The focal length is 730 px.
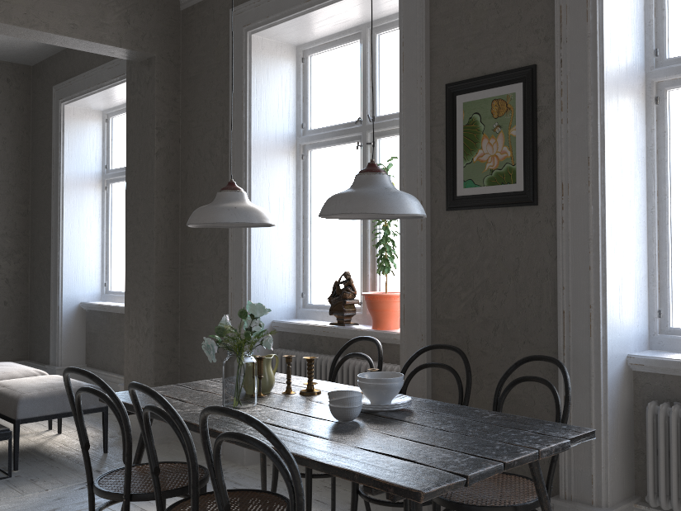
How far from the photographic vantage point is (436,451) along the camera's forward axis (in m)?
2.21

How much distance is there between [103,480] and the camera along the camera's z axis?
303 cm

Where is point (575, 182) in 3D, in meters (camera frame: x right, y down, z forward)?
(0.97, -0.30, 2.94)

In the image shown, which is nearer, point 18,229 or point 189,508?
point 189,508

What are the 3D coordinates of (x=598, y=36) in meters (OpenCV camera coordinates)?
(1.05, -0.89, 2.88)

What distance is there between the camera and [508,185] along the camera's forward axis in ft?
10.6

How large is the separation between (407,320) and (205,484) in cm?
126

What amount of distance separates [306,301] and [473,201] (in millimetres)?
1899

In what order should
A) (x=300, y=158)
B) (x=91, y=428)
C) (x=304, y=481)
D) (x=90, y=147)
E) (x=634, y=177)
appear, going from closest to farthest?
(x=634, y=177) < (x=304, y=481) < (x=300, y=158) < (x=91, y=428) < (x=90, y=147)

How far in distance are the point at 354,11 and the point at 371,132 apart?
0.72 m

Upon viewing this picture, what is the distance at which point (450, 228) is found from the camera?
3499mm

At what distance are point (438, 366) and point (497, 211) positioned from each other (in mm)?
749

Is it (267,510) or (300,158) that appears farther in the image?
(300,158)

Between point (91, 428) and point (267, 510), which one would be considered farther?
point (91, 428)

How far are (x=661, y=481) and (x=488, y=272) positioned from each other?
1.13 m

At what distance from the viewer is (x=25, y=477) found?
4.61 metres

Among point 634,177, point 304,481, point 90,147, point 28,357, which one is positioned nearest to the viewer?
point 634,177

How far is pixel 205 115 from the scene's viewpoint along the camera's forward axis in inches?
205

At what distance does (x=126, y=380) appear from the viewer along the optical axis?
5645 millimetres

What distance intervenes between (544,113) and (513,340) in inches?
39.7

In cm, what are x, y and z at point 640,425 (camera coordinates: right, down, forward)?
(125, 71, 299)

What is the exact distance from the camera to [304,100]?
16.4 ft

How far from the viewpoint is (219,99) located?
507 cm
